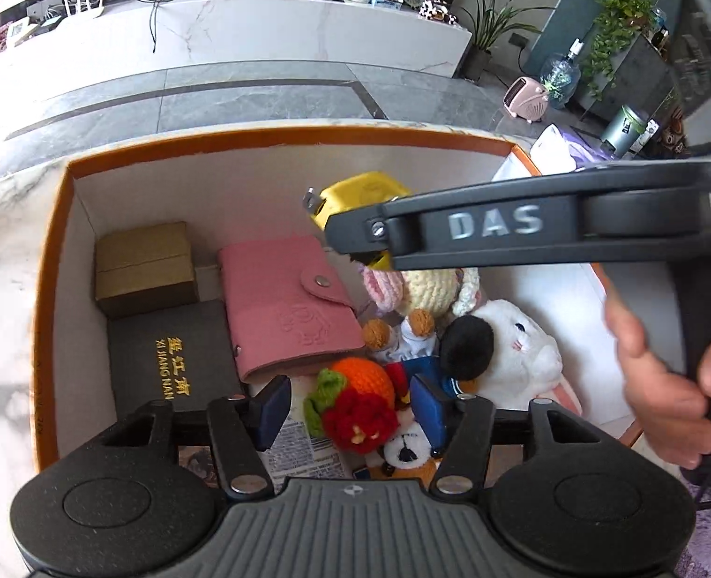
Query: Quick one: how much further out is the point at [262, 37] than the point at [163, 196]?
A) 7.25 metres
B) 0.94 metres
C) 3.67 metres
D) 1.86 metres
Result: B
Query: Estimate depth: the point at [228, 522].
A) 0.10 metres
B) 0.05 metres
C) 0.01 metres
D) 0.02 metres
Result: B
Query: Is the point at [580, 275] less than 0.34 metres from the camera?
A) Yes
B) No
Result: A
Query: is the point at [221, 395] more distant from the lens than the point at [517, 289]
A) Yes
B) No
Result: B
